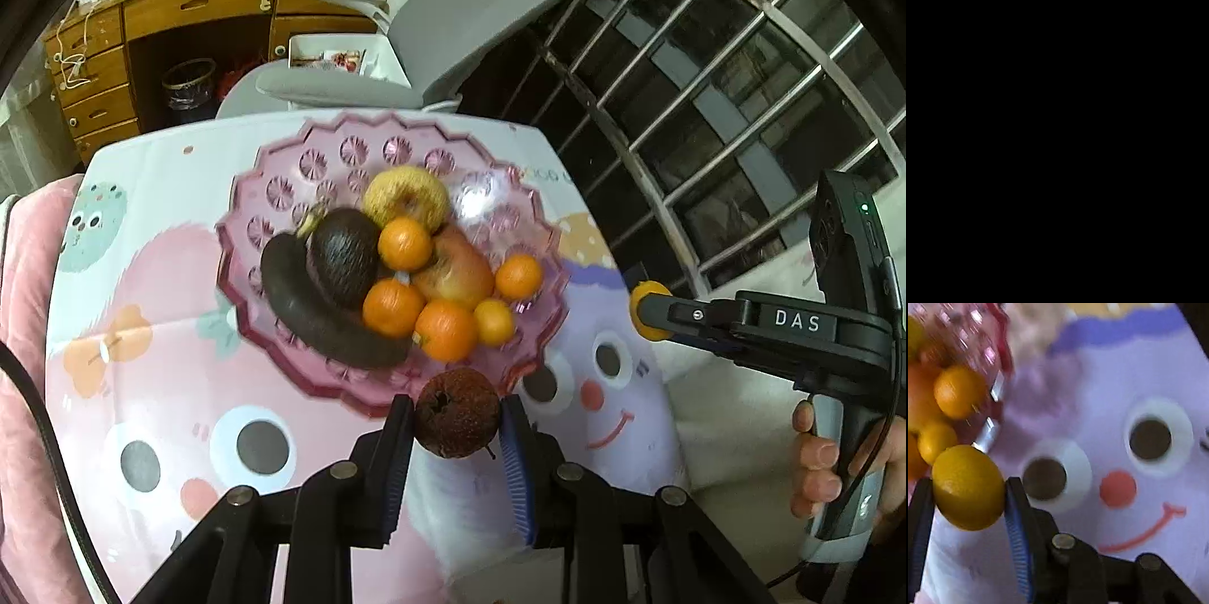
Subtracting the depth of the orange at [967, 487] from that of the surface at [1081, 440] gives 15.5cm.
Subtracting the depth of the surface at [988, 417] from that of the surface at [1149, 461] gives 5.7cm.
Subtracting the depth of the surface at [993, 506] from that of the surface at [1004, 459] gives 15.6cm.
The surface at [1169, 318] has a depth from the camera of 26.2cm.
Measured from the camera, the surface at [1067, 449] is 26.5cm away.
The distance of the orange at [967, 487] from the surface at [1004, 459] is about 16.2cm.
